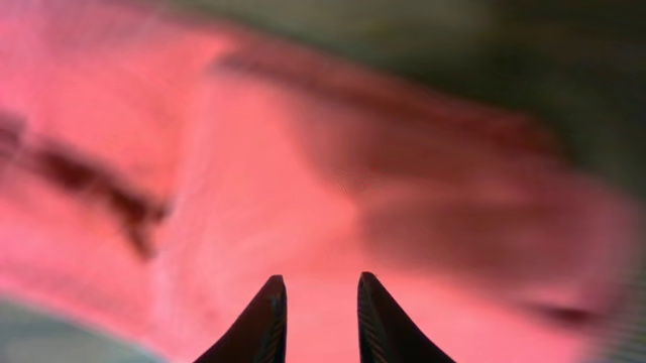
Query: How far must I push the gripper forward so the fingertips line up with the cloth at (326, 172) (inches)?
Result: 3.3 inches
Query: Gripper needs to face the cloth. What's the shift across and up/down (inches)?
Result: Right by 0.1 inches, up by 0.2 inches
